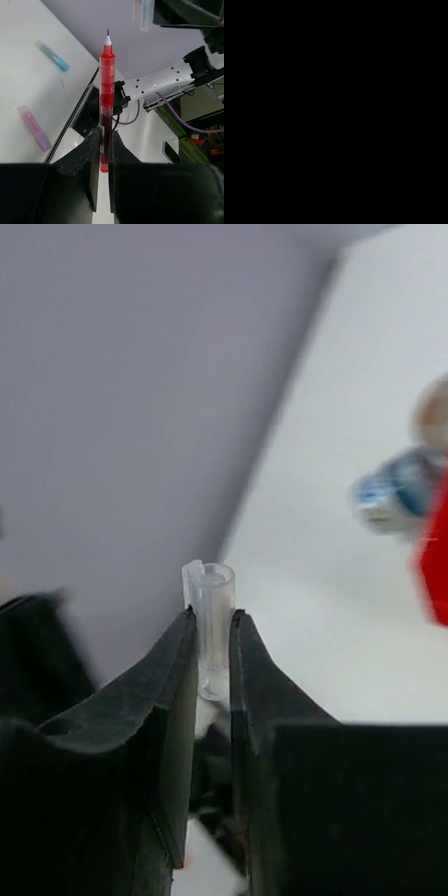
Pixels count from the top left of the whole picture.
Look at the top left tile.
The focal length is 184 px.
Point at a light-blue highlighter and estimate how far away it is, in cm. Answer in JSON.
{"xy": [51, 53], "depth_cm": 55.5}
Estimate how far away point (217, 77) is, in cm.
47.4
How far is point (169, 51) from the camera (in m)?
0.70
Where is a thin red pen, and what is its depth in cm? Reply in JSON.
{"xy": [107, 93], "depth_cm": 11.9}
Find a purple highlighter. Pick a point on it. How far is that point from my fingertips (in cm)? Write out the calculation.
Where the fingertips would meet: at (104, 134), depth ≈ 14.9 cm
Purple highlighter: at (34, 127), depth ≈ 42.8 cm
Ahead = object depth − fingertip depth = 42.8 − 14.9 = 27.9 cm
Right of the fingertips ≈ -17.6 cm
Down from the fingertips ≈ 1.6 cm
Straight-line distance = √(ahead² + right² + down²) = √(27.9² + (-17.6)² + 1.6²) = 33.0 cm
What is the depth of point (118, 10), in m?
0.64
